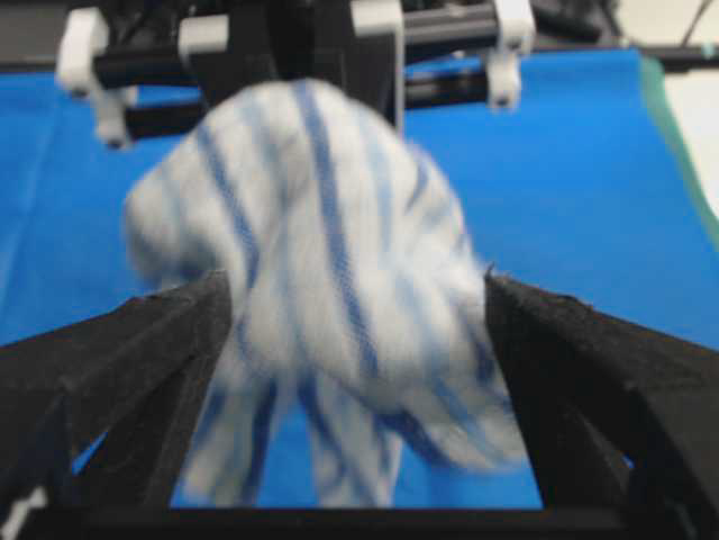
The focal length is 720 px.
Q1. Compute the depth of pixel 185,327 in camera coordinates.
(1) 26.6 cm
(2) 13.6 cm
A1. (2) 13.6 cm

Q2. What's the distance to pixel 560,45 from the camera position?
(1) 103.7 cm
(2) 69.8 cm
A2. (2) 69.8 cm

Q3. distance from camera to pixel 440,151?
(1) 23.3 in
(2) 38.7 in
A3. (1) 23.3 in

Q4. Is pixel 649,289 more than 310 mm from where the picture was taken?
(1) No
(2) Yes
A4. (2) Yes

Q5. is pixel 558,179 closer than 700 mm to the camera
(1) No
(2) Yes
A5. (2) Yes

